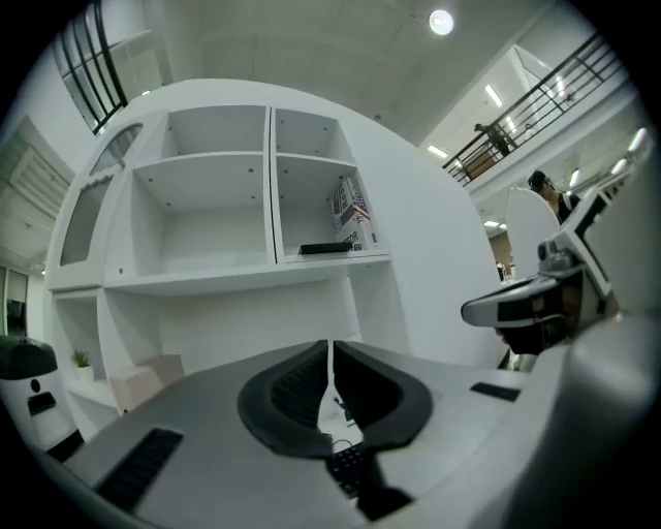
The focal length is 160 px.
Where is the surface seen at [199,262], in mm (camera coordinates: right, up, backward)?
(-440, 5, -442)

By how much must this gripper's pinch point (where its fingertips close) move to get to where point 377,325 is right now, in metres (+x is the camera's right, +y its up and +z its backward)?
(0.148, -0.148, -0.367)

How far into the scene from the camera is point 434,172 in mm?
1209

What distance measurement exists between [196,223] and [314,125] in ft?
2.020

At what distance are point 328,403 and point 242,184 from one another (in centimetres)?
79.7

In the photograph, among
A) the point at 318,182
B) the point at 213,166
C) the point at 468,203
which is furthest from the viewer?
the point at 468,203

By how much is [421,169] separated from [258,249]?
140.8 cm

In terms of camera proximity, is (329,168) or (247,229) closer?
(329,168)

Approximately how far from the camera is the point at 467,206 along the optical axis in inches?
49.84

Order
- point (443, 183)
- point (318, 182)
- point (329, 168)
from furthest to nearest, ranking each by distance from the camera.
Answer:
point (443, 183) > point (318, 182) > point (329, 168)

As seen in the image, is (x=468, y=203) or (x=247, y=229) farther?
(x=468, y=203)

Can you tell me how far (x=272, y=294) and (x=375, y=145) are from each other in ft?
4.058

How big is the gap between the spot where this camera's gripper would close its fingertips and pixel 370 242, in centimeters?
33.8

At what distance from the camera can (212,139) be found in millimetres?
463

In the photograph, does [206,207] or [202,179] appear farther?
[206,207]

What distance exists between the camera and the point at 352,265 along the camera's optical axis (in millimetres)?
374

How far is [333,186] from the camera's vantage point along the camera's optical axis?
0.531 meters

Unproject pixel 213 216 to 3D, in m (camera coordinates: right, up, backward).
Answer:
(-0.433, 0.179, -0.490)

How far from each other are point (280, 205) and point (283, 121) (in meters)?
0.358

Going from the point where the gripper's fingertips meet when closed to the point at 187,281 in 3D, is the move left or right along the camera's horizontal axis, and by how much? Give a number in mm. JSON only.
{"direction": "left", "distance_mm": 281}

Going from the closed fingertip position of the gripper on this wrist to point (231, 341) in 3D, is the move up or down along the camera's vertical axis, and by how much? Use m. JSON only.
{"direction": "down", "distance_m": 0.208}

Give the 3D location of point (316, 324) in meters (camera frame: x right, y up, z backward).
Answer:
(-0.048, -0.226, -0.556)

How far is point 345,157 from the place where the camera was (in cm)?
51.2

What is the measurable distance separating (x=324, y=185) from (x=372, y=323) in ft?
1.678

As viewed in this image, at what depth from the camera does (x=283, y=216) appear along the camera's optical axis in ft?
1.898

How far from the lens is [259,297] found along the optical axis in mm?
514

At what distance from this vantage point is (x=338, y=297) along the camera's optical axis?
0.610 metres
